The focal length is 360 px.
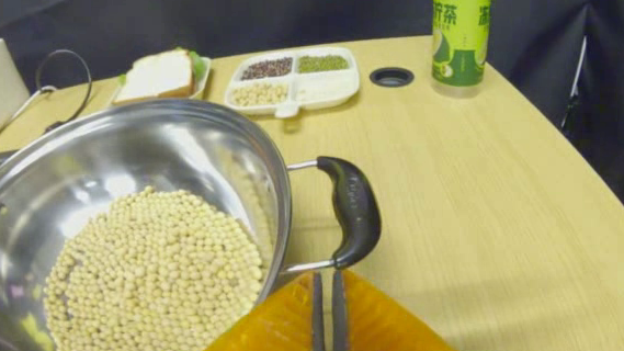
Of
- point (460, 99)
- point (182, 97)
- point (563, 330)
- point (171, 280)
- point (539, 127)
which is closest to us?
point (563, 330)

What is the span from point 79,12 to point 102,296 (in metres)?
0.683

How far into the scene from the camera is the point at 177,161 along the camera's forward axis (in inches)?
10.49

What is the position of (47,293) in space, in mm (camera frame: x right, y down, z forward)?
(-200, 109, 198)

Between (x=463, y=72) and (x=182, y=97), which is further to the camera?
(x=182, y=97)

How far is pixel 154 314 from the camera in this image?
0.611 feet

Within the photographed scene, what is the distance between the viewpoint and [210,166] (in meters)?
0.261

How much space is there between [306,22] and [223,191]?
0.498 m

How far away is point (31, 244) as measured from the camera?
0.712 feet

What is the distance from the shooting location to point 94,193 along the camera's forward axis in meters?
0.262

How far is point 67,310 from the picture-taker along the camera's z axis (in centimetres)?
18.6

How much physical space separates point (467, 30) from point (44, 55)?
32.77 inches

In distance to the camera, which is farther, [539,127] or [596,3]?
[596,3]

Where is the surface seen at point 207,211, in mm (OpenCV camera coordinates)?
(-78, 31, 256)

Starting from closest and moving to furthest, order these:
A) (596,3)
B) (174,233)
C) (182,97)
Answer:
(174,233) < (182,97) < (596,3)

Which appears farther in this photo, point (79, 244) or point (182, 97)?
point (182, 97)

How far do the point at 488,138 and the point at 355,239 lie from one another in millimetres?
215

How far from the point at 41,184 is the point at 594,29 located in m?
0.940

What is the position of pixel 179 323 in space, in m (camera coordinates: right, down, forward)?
(-0.078, 0.101, 0.182)

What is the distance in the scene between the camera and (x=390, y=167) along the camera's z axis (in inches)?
11.20

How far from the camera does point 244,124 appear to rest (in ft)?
0.761

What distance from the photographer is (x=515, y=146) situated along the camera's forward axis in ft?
0.911

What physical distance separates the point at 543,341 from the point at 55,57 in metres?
0.920
